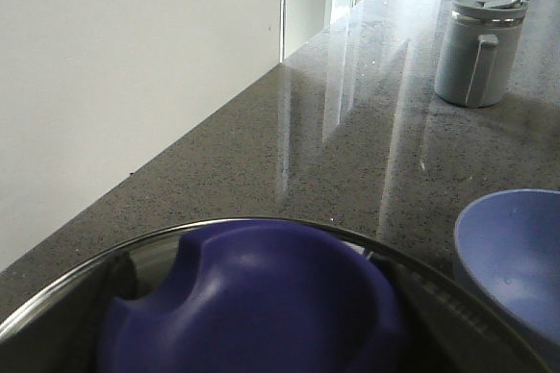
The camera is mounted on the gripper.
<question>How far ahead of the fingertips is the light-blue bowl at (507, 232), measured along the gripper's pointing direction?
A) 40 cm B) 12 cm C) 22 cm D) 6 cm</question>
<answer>C</answer>
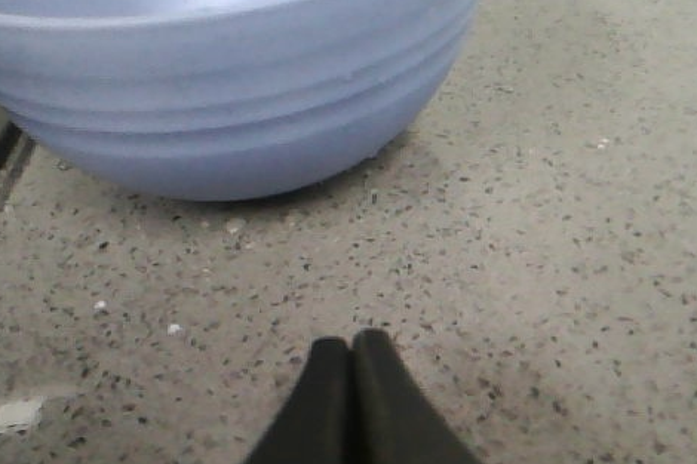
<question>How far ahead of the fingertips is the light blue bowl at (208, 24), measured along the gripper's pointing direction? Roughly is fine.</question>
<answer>4 cm</answer>
